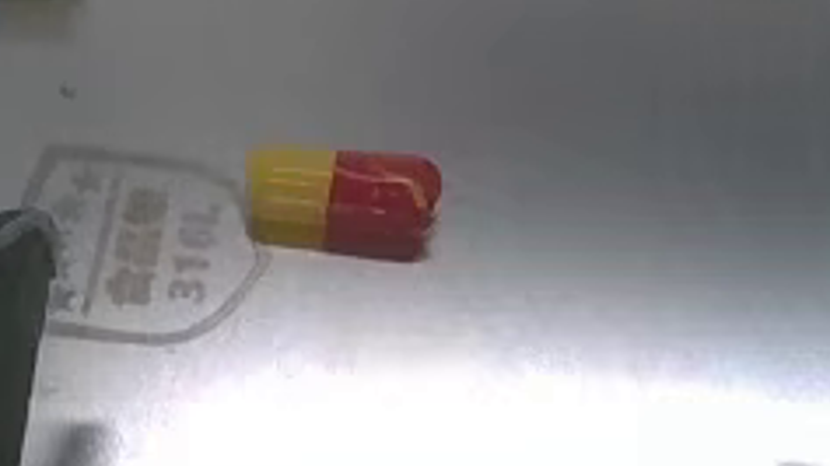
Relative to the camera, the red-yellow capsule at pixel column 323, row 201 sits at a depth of 0.13 meters.
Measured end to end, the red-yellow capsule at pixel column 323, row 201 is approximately 0.02 meters.
